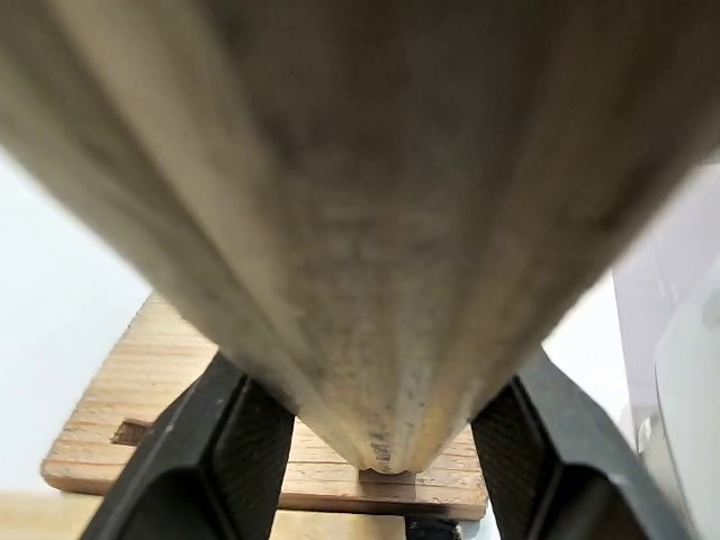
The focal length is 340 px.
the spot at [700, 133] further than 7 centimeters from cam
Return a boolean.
False
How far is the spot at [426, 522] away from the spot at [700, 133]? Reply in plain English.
The distance separating the spot at [426, 522] and the spot at [700, 133] is roughly 18.1 centimeters.
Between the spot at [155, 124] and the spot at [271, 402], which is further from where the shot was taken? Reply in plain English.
Of the two, the spot at [271, 402] and the spot at [155, 124], the farther is the spot at [271, 402].
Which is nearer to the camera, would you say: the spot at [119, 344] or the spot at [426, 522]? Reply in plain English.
The nearer to the camera, of the spot at [119, 344] and the spot at [426, 522], is the spot at [426, 522].
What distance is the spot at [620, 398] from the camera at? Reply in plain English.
The depth of the spot at [620, 398] is 23.0 centimeters.
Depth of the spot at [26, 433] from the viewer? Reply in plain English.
The camera is separated from the spot at [26, 433] by 20.3 centimeters.
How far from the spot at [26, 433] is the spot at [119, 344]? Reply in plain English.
From the spot at [119, 344] to the spot at [26, 433] it is 7.1 centimeters.
